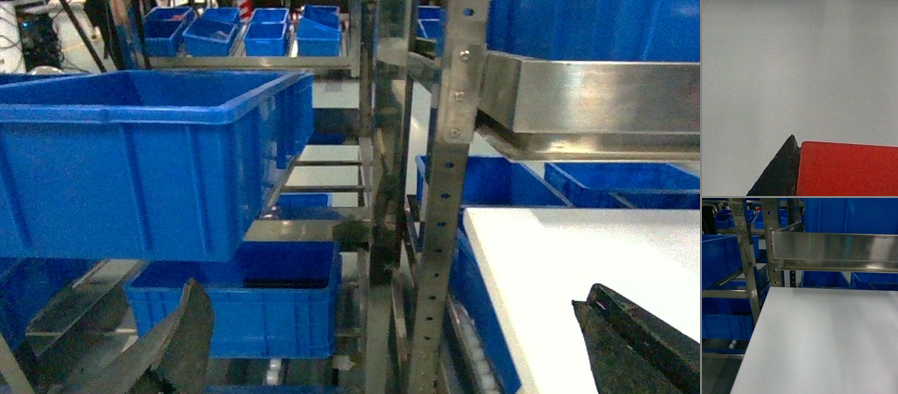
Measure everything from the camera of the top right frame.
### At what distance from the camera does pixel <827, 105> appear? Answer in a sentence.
From the lens, pixel <827, 105> is about 0.322 metres away.

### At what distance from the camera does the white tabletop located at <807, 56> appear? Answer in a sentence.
From the lens, the white tabletop located at <807, 56> is about 0.352 metres away.

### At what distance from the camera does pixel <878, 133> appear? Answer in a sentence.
From the lens, pixel <878, 133> is about 0.306 metres away.

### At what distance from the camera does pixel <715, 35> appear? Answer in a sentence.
From the lens, pixel <715, 35> is about 0.371 metres away.

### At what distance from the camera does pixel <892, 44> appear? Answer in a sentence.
From the lens, pixel <892, 44> is about 0.354 metres away.

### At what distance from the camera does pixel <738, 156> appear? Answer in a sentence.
From the lens, pixel <738, 156> is about 0.302 metres away.

